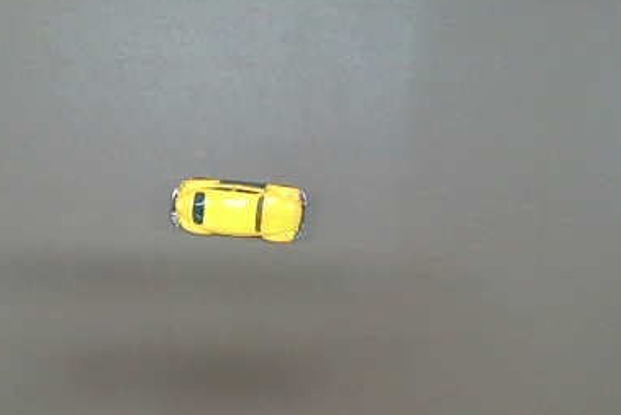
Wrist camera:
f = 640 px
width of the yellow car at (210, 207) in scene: 4.5 cm.
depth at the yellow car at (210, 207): 51.7 cm.
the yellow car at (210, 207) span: 10.9 cm.
